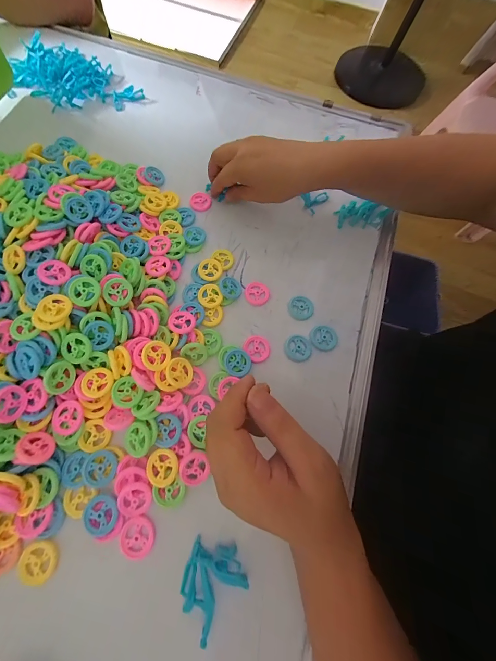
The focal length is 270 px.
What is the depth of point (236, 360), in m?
0.29
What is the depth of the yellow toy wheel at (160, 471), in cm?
24.7
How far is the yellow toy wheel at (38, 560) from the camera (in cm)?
22.6
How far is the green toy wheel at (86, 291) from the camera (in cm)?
27.2
